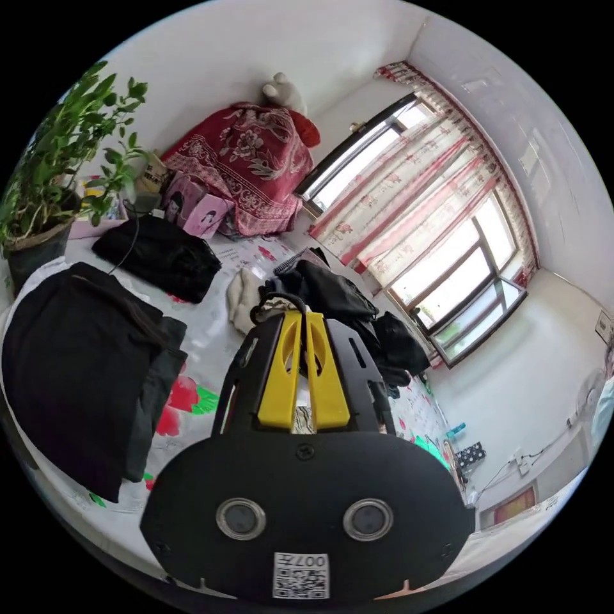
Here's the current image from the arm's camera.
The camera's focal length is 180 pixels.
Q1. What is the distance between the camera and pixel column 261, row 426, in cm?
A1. 6.0cm

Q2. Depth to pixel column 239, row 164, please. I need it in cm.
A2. 62.6cm

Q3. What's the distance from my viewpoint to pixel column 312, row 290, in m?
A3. 0.557m

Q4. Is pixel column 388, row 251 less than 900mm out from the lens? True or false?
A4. false

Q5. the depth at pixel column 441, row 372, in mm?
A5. 2035mm

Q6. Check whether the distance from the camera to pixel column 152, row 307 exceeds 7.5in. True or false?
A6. true

